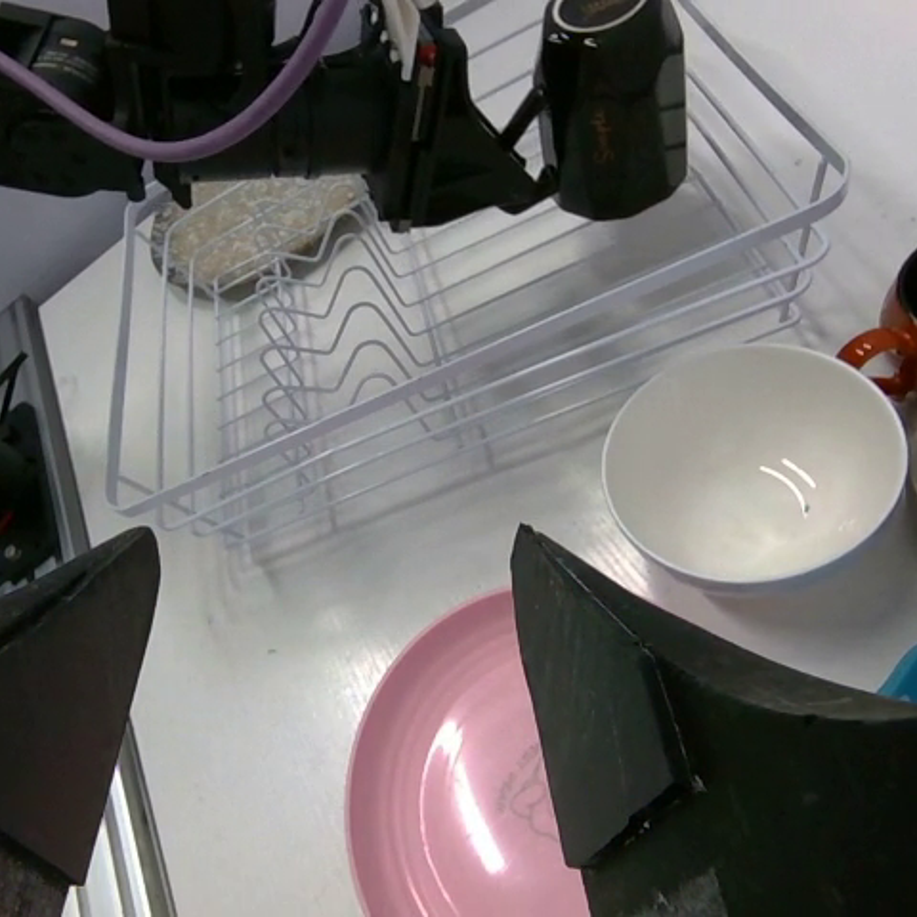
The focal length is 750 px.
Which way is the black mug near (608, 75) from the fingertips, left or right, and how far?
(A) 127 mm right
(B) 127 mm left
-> (A) 127 mm right
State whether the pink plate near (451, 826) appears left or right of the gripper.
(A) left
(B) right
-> (B) right
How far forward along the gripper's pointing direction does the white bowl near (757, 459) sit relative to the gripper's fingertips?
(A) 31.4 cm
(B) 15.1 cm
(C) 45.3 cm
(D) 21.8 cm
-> (B) 15.1 cm
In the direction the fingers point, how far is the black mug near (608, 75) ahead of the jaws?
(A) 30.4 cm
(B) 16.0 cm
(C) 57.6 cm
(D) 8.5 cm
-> (A) 30.4 cm
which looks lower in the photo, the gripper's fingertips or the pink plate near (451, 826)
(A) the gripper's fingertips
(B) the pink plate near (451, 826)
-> (B) the pink plate near (451, 826)
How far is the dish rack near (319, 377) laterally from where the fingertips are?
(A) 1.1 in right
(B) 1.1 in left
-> (B) 1.1 in left
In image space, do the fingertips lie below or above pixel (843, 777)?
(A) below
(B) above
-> (B) above
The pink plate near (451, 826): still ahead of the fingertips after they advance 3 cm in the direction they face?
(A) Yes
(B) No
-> (B) No
